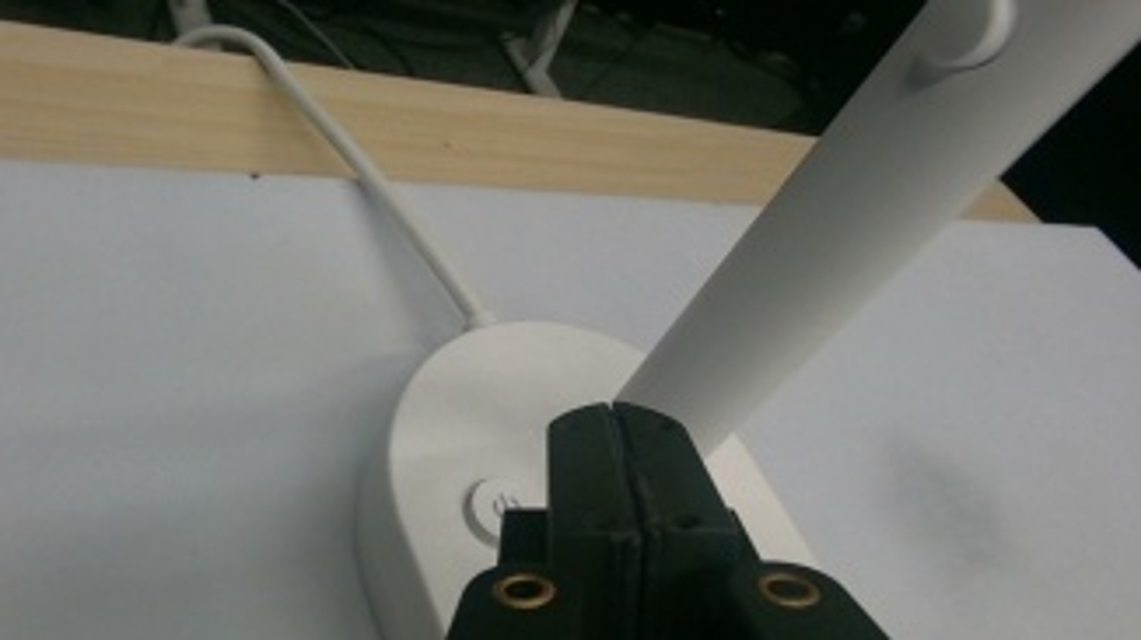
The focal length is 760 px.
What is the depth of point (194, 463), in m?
0.168
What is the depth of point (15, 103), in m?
0.234
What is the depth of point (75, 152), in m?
0.233
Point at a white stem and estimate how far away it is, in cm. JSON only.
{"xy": [827, 225], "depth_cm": 10.7}
